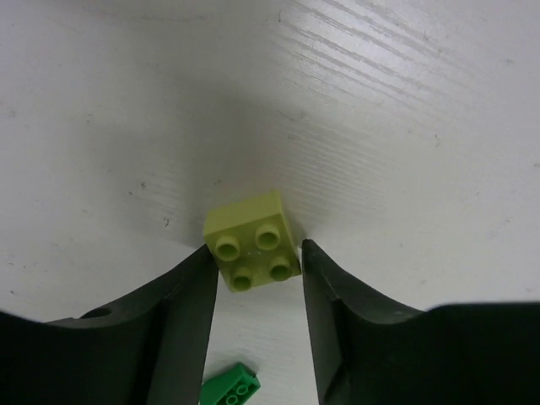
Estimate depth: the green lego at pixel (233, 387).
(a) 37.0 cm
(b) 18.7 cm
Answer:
b
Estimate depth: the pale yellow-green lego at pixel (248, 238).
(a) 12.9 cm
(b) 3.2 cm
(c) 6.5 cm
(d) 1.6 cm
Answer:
a
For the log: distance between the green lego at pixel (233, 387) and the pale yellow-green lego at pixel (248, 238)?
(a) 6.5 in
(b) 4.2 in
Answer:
b
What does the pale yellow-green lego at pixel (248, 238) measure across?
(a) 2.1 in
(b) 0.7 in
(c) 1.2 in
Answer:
c
